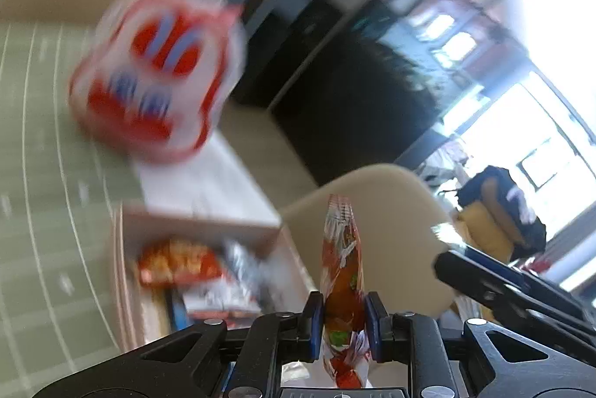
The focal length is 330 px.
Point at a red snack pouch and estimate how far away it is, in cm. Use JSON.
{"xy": [345, 345], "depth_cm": 11.9}
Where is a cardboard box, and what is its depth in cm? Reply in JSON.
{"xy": [137, 226], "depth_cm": 26.4}
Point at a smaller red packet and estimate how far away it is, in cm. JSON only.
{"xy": [173, 262], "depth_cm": 27.4}
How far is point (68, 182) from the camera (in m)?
0.266
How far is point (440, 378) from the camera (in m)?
0.065
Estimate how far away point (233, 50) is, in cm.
32.6
